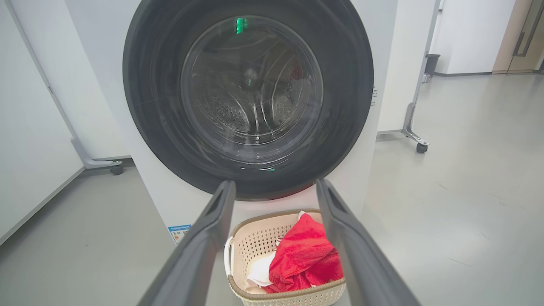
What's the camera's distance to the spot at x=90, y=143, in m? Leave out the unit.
0.883
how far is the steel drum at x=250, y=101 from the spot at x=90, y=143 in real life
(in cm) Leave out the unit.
86.3
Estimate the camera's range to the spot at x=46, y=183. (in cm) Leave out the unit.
75.3
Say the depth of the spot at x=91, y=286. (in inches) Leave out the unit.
20.9
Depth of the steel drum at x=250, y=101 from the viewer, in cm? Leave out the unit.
46.3
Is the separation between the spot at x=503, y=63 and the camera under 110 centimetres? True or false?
False.
